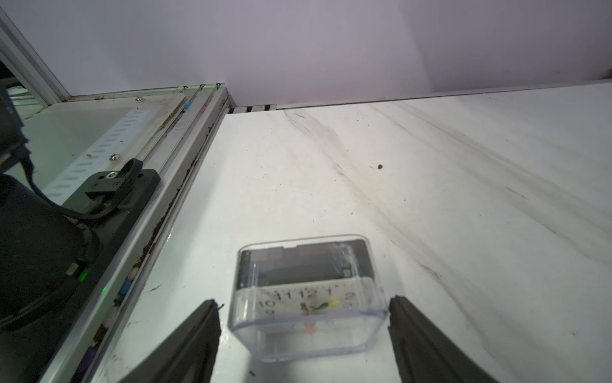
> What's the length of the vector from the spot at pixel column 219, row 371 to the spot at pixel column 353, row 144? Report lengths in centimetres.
I get 20.7 centimetres.
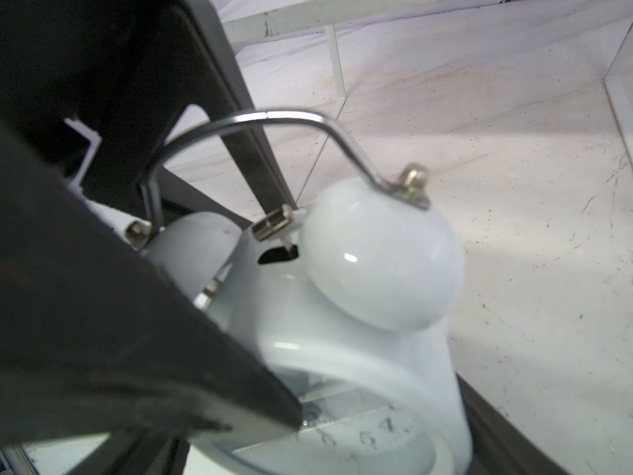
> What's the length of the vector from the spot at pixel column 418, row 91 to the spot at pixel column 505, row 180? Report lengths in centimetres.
I get 17.5 centimetres.
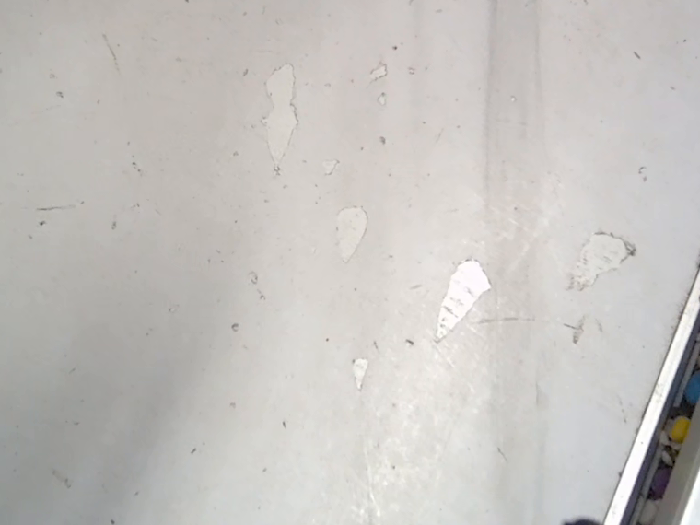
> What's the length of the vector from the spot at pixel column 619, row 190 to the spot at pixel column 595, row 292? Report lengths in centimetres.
I get 4.0 centimetres.
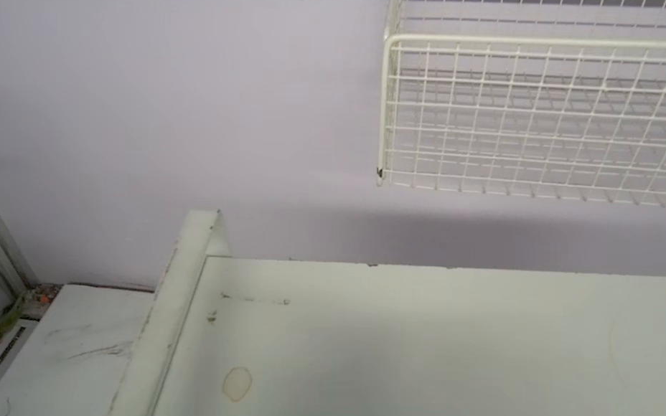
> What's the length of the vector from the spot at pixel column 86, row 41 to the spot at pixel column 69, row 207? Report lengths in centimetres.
I get 20.9 centimetres.
